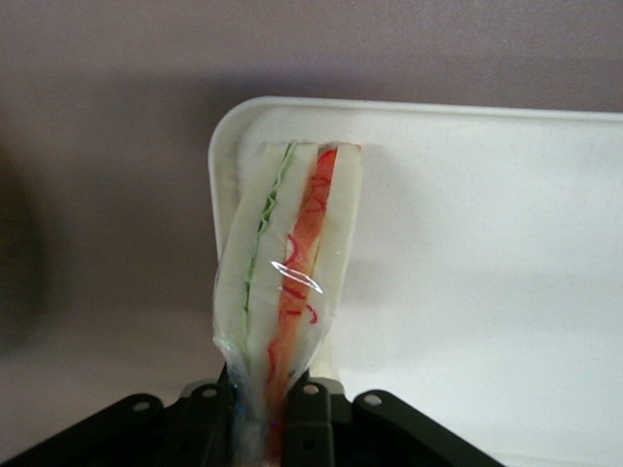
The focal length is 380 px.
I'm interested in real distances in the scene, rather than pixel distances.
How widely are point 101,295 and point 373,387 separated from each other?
201mm

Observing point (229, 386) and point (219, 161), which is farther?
point (219, 161)

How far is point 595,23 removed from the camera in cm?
16.3

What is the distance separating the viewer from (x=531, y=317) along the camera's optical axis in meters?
0.23

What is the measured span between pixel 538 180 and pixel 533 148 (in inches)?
0.69

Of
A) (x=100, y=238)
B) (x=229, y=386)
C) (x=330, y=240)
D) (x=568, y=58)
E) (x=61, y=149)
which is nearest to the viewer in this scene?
(x=229, y=386)

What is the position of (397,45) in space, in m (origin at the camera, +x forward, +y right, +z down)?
(0.176, 0.039, -0.090)

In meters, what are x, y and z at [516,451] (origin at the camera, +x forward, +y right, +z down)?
(0.277, 0.149, 0.157)

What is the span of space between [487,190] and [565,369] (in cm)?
13.8

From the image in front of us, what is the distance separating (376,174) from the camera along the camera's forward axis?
200mm

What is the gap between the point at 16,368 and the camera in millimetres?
308

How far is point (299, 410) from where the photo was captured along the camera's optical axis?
0.10m

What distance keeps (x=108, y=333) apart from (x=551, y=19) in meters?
0.33

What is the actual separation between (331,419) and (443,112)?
14.9cm

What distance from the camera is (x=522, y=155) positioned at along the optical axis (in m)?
0.19

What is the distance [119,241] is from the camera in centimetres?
24.2

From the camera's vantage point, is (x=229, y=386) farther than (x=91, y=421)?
Yes

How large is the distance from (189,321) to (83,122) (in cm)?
14.1

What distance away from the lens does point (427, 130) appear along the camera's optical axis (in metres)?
0.19

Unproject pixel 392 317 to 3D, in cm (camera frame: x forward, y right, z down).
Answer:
(23.8, 5.0, 5.0)

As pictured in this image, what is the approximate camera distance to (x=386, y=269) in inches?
8.81

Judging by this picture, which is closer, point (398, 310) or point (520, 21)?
point (520, 21)

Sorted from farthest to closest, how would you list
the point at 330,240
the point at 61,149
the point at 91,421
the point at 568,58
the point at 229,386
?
the point at 61,149 > the point at 568,58 > the point at 330,240 > the point at 229,386 > the point at 91,421
